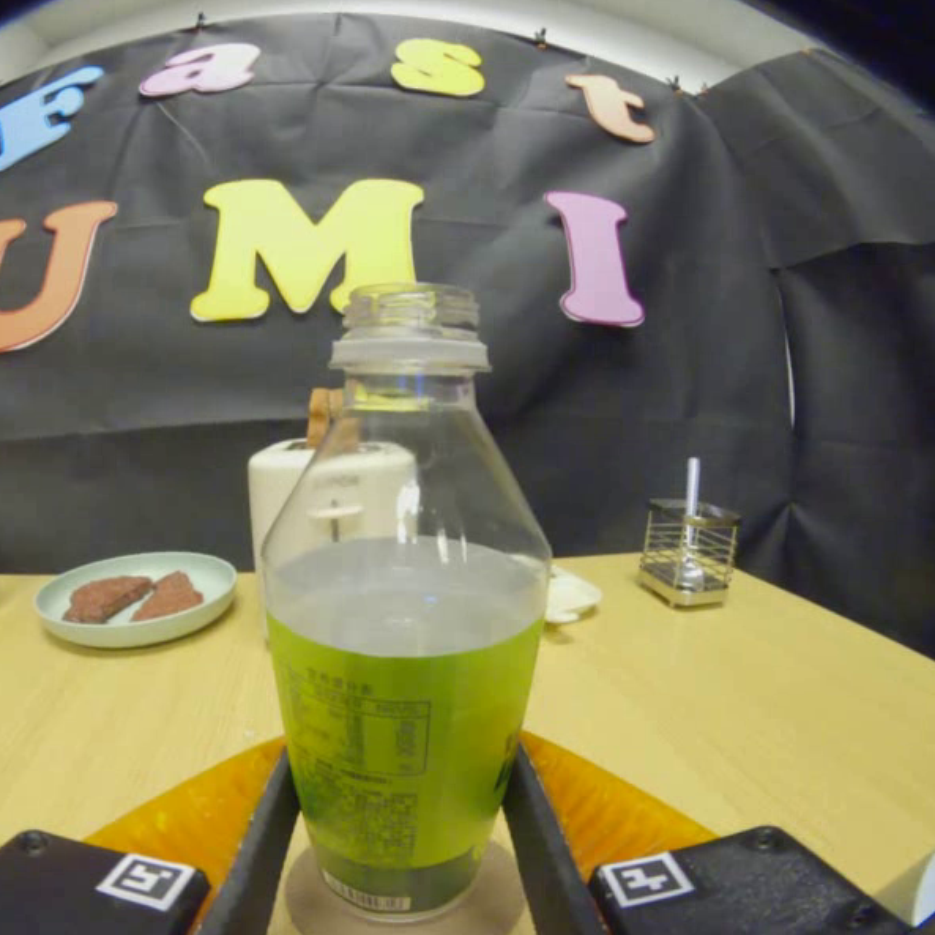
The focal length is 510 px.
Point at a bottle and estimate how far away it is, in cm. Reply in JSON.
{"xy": [402, 592], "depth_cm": 8.8}
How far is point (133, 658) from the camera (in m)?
0.343
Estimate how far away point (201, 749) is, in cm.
23.9
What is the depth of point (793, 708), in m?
0.240
